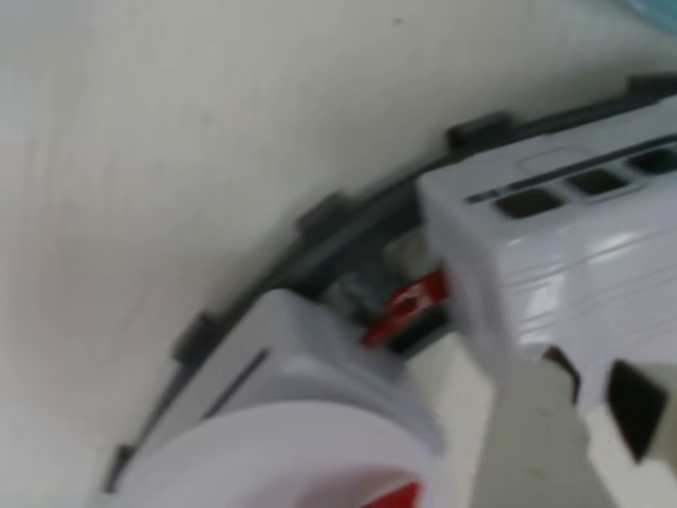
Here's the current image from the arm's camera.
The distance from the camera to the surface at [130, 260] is 7.6 in.
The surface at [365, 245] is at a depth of 7.6 in.
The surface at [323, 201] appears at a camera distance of 7.9 in.
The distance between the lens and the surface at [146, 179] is 7.3 in.
